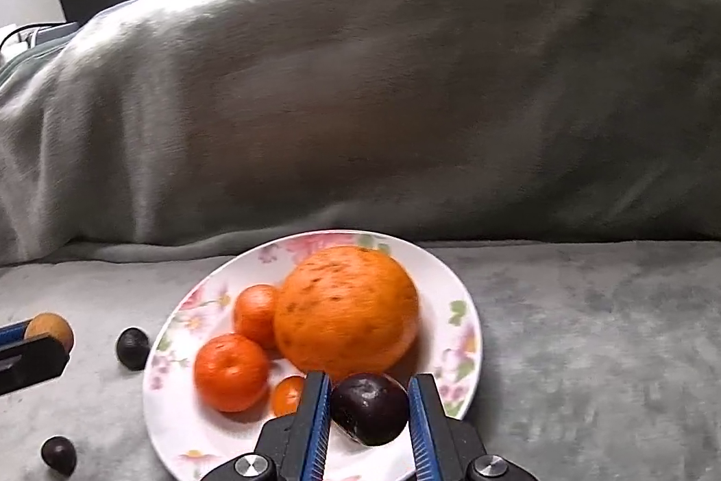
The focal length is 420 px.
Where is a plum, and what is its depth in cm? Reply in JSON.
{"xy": [367, 403], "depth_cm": 11.1}
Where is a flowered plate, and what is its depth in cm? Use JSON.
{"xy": [196, 438], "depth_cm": 18.6}
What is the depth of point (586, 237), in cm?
26.6
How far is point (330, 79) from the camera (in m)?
0.226
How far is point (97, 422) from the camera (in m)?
0.222
